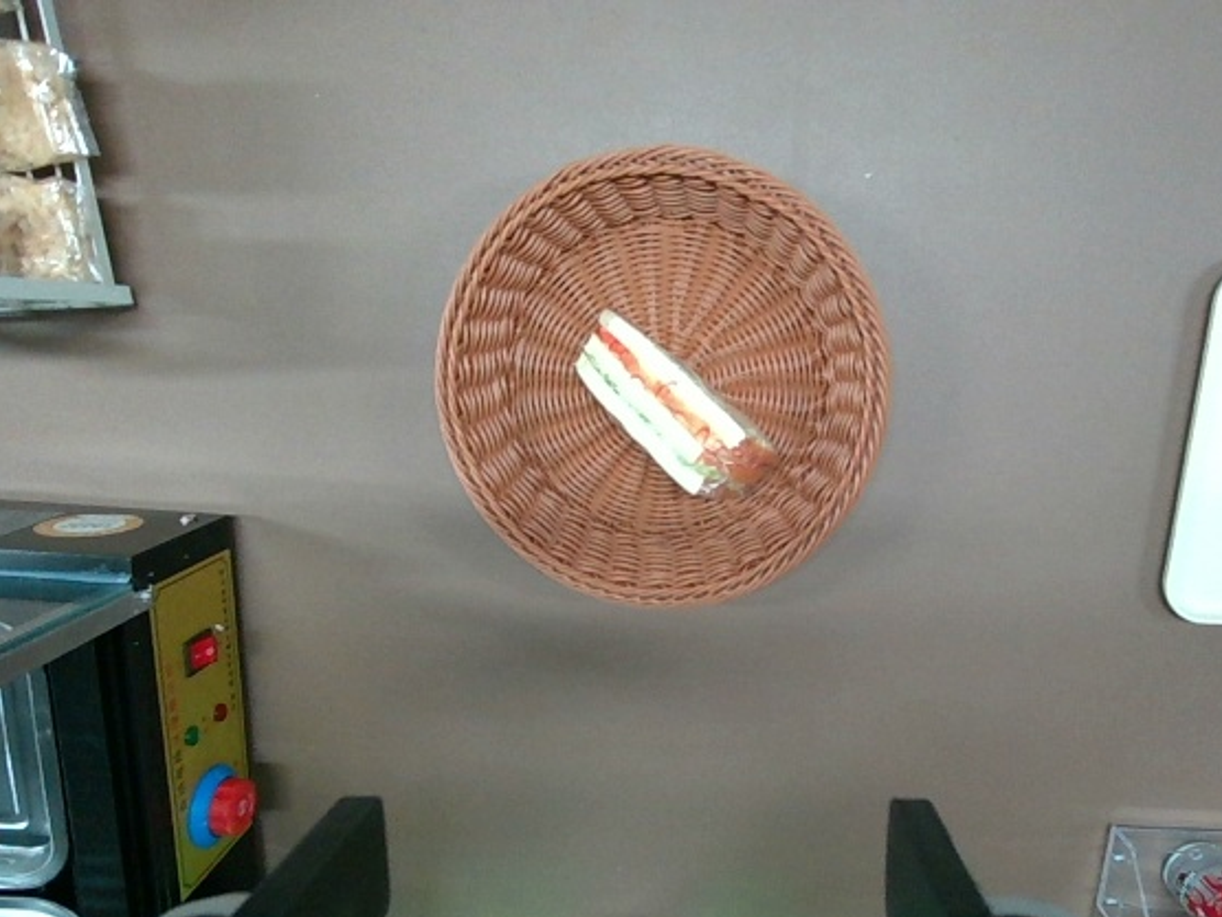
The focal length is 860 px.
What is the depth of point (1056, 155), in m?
0.565
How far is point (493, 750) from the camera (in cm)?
68.1
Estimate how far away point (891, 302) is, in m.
0.590
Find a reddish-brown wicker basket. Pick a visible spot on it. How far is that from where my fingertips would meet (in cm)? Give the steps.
Where the fingertips would meet: at (643, 812), depth ≈ 16.3 cm
Reddish-brown wicker basket: at (684, 240), depth ≈ 56.8 cm
Forward = object depth − fingertip depth = 56.8 − 16.3 = 40.5 cm
Right of the fingertips ≈ -0.3 cm
Down from the fingertips ≈ -25.1 cm
Total distance = √(forward² + right² + down²) = √(40.5² + (-0.3)² + (-25.1)²) = 47.6 cm
